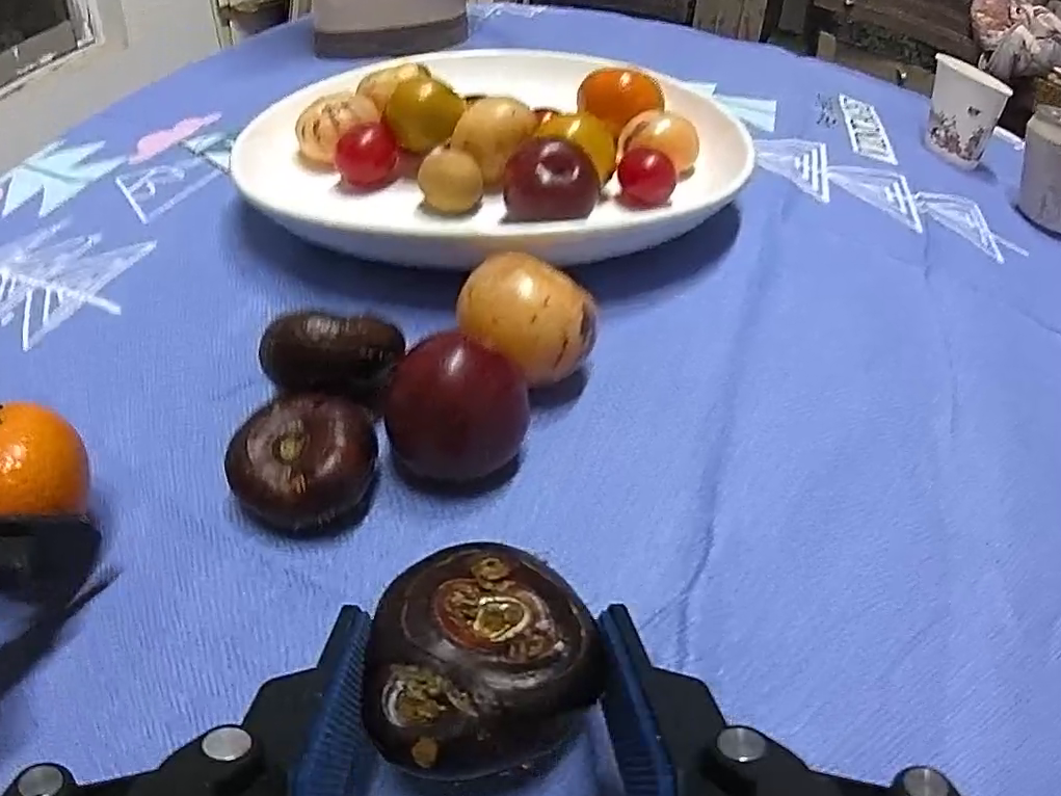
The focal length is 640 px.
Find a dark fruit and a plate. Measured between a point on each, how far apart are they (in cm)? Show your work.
Dark fruit: pixel (481, 674), depth ≈ 10.0 cm
Plate: pixel (366, 224), depth ≈ 20.7 cm
Offset across the image ≈ 12.4 cm
Depth offset = 20.7 - 10.0 = 10.7 cm
Total distance = √(offset across the image² + depth offset²) = √(12.4² + 10.7²) = 16.4 cm
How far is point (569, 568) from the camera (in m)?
0.160
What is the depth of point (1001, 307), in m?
0.239
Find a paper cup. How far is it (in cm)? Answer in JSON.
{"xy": [966, 103], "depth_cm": 33.0}
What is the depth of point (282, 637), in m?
0.149
